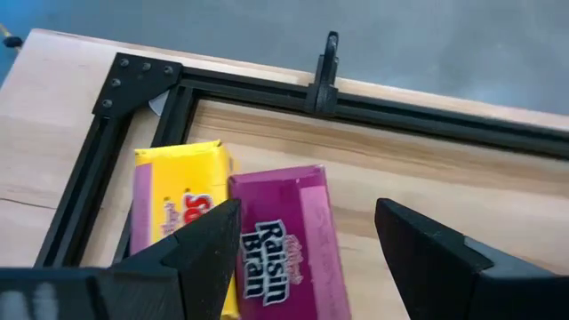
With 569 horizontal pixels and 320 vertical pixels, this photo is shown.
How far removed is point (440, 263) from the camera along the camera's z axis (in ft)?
0.229

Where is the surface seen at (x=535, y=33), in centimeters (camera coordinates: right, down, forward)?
(116.9, -60.7, 133.8)

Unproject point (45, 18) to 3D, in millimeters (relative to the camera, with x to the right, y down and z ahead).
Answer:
(-1163, -698, 1379)

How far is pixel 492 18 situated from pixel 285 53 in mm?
1004

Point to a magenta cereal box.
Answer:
[284,240]

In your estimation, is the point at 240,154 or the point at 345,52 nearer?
the point at 240,154

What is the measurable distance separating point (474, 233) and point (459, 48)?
1373mm

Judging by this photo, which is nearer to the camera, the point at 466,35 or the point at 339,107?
the point at 339,107

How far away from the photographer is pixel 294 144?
0.827ft

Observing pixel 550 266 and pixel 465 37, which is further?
pixel 465 37

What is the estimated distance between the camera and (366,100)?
24.2 centimetres

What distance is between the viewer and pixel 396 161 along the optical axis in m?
0.247

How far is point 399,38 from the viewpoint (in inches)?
51.53

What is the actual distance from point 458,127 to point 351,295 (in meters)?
0.164

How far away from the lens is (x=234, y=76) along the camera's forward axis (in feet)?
0.820

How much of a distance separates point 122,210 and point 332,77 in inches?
8.15

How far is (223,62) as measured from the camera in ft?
0.900

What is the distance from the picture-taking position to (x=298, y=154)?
0.820 feet
